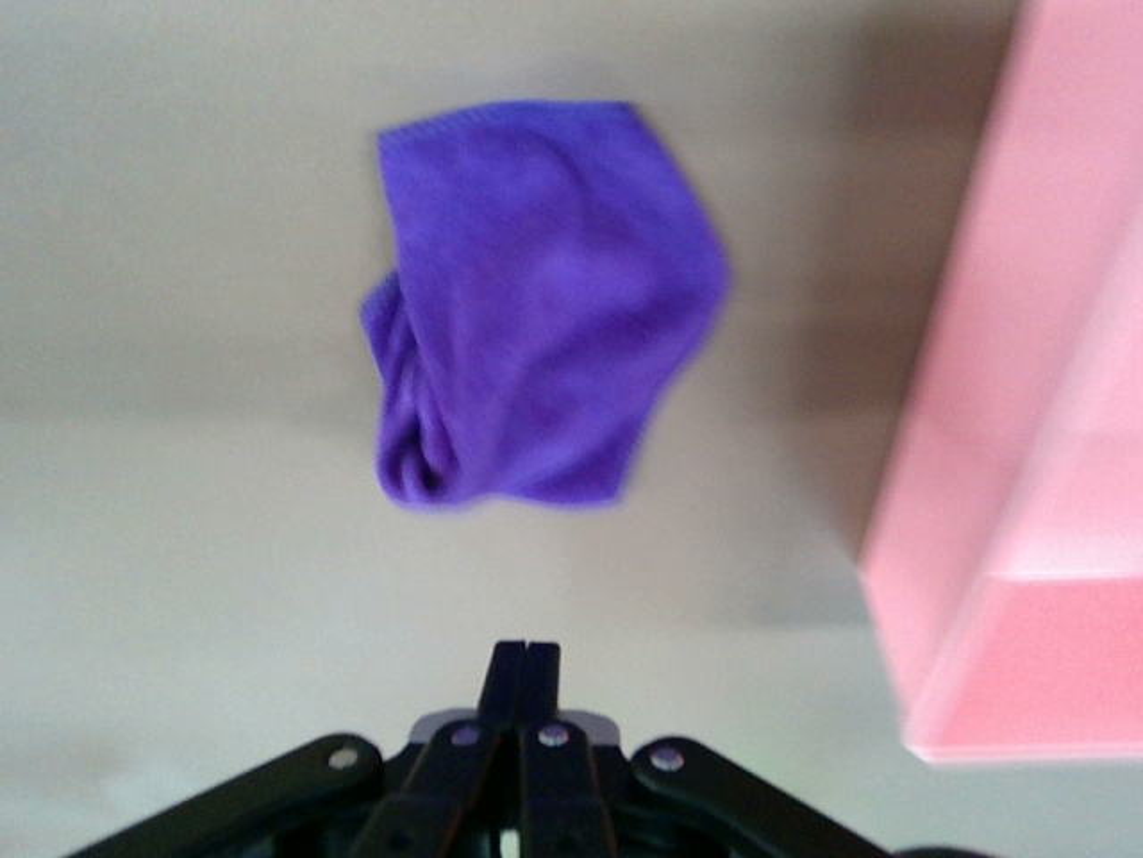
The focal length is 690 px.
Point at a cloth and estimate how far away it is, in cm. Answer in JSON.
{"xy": [538, 304], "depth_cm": 27.0}
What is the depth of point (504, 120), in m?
0.241
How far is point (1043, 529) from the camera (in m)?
0.367
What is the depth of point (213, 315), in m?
0.287
